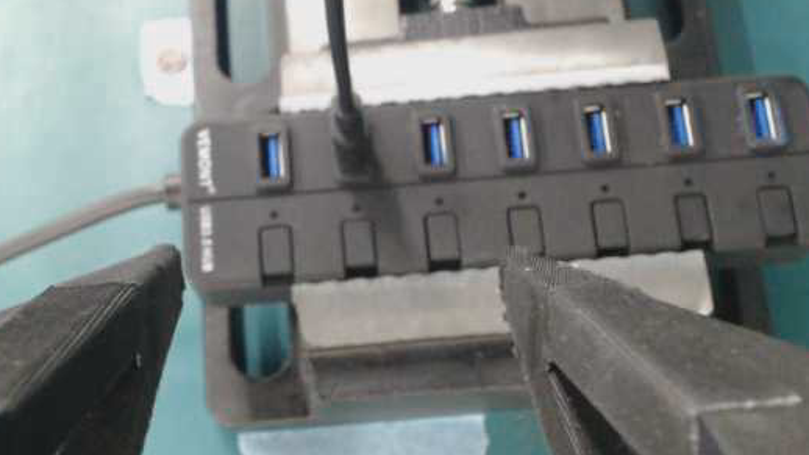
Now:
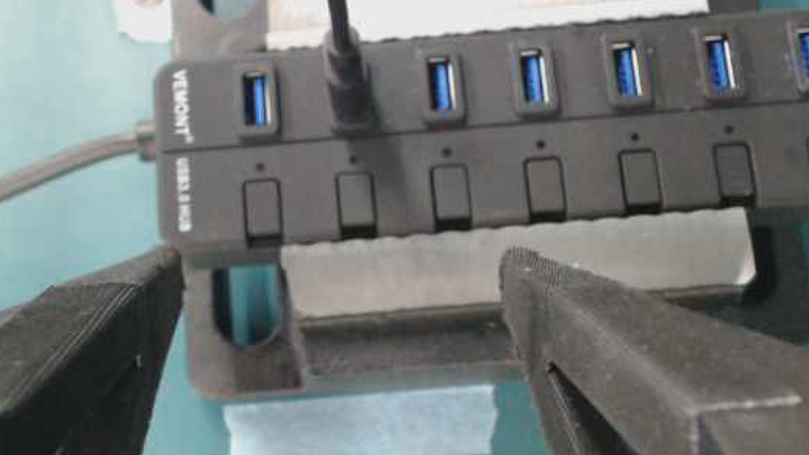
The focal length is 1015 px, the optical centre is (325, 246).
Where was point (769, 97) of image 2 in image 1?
[723, 154]
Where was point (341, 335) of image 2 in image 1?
[345, 364]
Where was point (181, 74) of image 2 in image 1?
[205, 133]
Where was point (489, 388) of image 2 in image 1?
[480, 418]
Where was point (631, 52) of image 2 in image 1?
[601, 114]
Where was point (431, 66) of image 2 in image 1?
[425, 126]
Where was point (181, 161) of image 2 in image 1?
[205, 210]
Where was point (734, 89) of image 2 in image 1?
[692, 147]
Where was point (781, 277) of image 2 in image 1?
[744, 313]
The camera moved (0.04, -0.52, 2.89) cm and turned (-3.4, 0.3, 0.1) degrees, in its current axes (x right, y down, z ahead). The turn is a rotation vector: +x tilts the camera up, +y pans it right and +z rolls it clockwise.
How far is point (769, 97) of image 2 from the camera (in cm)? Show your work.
In image 1: (723, 154)
Lens distortion: small
Without the rotation = (723, 154) rotated by (3.4, -0.3, -0.1) degrees = (720, 92)
Shift in x = 720 - 769 = -49 px
Pixels from centre = 720 - 325 = 395 px
Depth = (focal length * move right - pixels from centre * move ahead) / shift = (1015 * 0.04 - 395 * 2.89) / (-49) = (40.6 - 1141.55) / (-49) = -1100.95 / (-49) = 22.5 cm
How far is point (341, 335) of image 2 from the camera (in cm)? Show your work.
In image 1: (345, 364)
Lens distortion: small
Without the rotation = (345, 364) rotated by (3.4, -0.3, -0.1) degrees = (340, 303)
Shift in y = 303 - 335 = -32 px
Pixels from centre = 303 - 246 = 57 px
Depth = (focal length * move down - pixels from centre * move ahead) / shift = (1015 * (-0.52) - 57 * 2.89) / (-32) = (-527.8 - 164.73) / (-32) = -692.53 / (-32) = 21.6 cm
